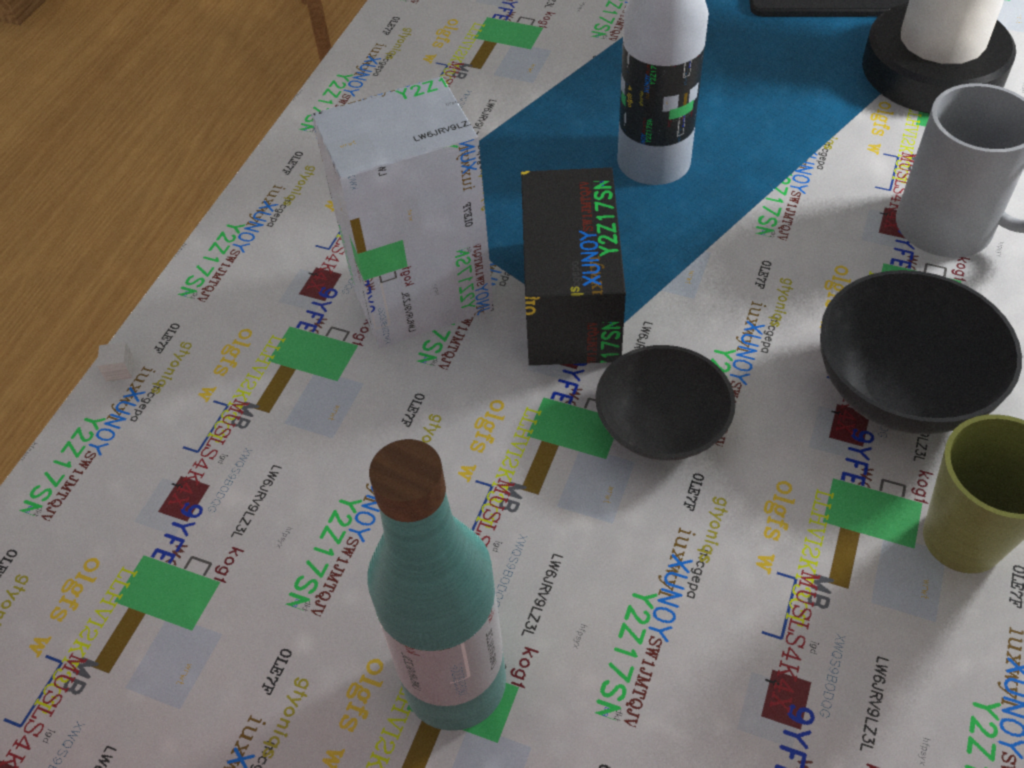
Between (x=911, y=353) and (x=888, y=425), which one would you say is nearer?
(x=888, y=425)

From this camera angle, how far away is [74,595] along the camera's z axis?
2.176ft

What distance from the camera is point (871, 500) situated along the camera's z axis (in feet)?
2.225

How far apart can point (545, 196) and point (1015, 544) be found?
374mm

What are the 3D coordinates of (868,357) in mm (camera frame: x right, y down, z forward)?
(248, -18, 740)

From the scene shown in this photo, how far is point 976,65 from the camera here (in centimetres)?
87.5

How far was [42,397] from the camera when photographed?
1759 millimetres

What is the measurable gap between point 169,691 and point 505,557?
21.4 cm

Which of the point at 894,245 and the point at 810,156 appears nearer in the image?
the point at 894,245

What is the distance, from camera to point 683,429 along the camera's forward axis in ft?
2.336

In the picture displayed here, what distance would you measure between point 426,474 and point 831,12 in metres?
0.736

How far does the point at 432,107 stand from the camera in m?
0.672

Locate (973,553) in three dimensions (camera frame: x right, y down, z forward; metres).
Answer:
(0.269, 0.099, 0.620)

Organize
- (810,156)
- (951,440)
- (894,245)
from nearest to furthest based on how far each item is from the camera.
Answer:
(951,440) → (894,245) → (810,156)

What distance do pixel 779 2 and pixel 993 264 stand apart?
1.127 ft

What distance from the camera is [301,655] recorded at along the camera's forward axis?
0.633m

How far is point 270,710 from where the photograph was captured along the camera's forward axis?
614mm
